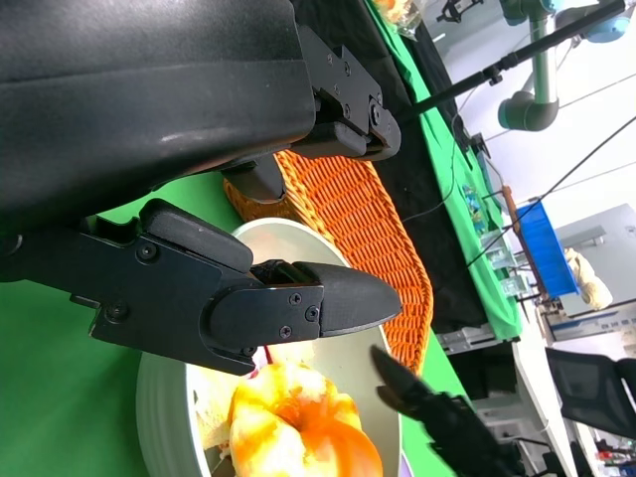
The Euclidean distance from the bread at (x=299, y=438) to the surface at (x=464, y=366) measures 1456 millimeters.
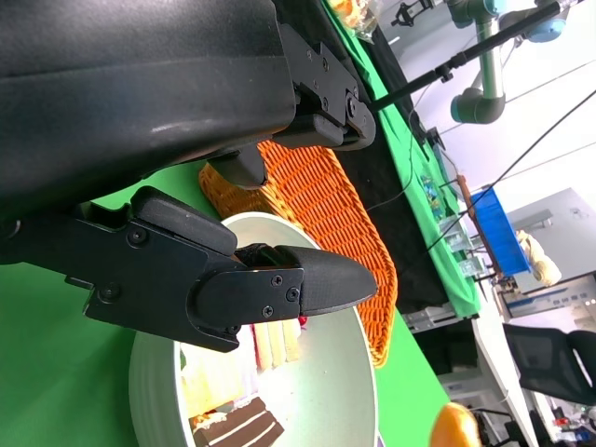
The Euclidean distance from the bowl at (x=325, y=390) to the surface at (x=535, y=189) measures 2034 millimeters.
